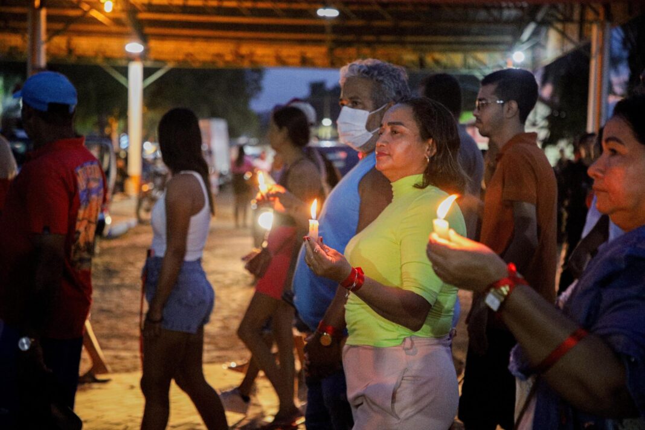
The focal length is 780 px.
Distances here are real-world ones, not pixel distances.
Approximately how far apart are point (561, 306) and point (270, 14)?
22354mm

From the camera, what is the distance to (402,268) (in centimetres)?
268

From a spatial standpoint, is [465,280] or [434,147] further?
[434,147]

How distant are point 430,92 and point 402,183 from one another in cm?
215

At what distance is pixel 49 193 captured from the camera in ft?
11.9

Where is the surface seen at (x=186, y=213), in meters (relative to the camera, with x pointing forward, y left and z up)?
(4.34, 0.76, 0.01)

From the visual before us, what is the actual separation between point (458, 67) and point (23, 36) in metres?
15.7

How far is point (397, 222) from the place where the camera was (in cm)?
278

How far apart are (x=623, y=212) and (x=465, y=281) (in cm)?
46

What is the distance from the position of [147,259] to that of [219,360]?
344cm

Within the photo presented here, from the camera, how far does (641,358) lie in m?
1.72

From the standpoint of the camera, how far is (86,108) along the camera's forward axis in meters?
49.5

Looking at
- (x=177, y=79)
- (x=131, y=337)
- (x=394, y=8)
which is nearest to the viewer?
(x=131, y=337)

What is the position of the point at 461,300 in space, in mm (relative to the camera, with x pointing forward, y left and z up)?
(10984, -1963, -1205)

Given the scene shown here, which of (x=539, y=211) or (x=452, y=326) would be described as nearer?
(x=452, y=326)

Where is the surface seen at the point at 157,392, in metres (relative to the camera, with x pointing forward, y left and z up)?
(4.30, 0.91, -0.98)

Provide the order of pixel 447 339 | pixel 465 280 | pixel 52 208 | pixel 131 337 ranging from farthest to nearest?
pixel 131 337 > pixel 52 208 > pixel 447 339 > pixel 465 280

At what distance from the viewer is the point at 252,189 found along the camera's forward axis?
57.1ft

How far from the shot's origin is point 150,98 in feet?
182

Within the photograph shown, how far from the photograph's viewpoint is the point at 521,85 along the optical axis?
13.7 ft

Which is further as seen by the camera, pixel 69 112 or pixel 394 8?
pixel 394 8

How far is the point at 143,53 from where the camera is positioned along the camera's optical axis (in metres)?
27.2

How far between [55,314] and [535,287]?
2.39m
